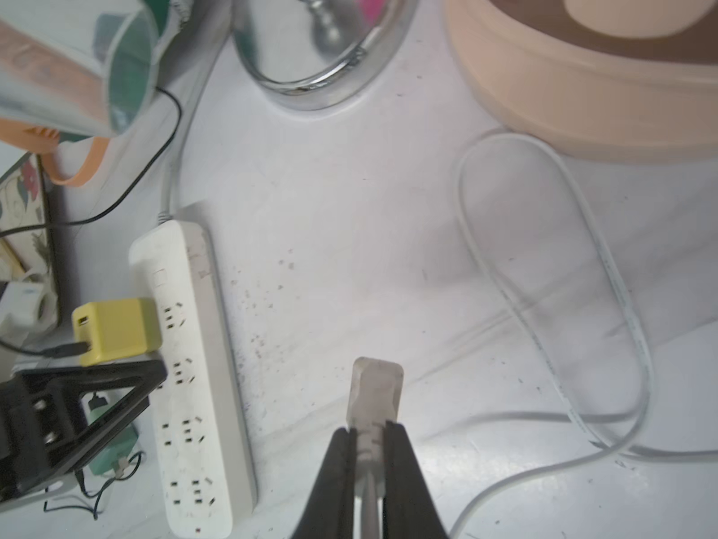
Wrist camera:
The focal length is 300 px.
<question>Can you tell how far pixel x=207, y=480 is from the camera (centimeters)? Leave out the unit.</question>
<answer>23.4</answer>
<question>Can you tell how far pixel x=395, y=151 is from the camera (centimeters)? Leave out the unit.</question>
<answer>20.4</answer>
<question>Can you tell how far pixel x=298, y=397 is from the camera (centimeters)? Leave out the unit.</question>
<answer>23.1</answer>
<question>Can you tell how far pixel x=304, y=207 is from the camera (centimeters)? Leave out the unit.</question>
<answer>23.4</answer>
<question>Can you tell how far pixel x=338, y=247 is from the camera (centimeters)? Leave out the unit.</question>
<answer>22.0</answer>
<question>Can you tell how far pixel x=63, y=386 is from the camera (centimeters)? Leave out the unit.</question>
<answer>21.4</answer>
